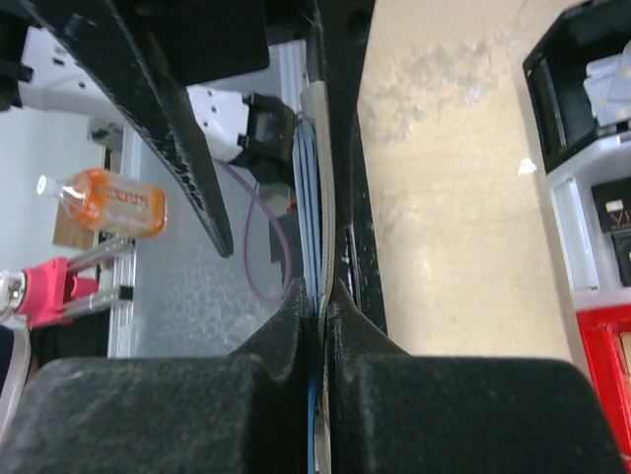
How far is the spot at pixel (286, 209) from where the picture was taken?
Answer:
I'd say 0.56 m.
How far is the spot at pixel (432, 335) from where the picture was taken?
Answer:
I'd say 0.41 m.
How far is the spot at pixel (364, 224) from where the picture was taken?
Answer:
I'd say 0.49 m.
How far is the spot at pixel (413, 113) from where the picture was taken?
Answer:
I'd say 0.48 m.
